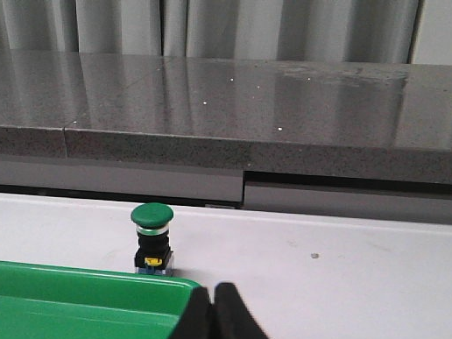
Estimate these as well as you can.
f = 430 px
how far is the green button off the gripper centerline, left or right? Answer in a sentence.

With respect to the gripper tips, the lateral displacement of the green button is 0.057 meters to the left.

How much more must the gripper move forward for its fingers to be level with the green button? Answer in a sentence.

In the gripper's forward direction, the gap from the tips to the green button measures 0.260 meters.

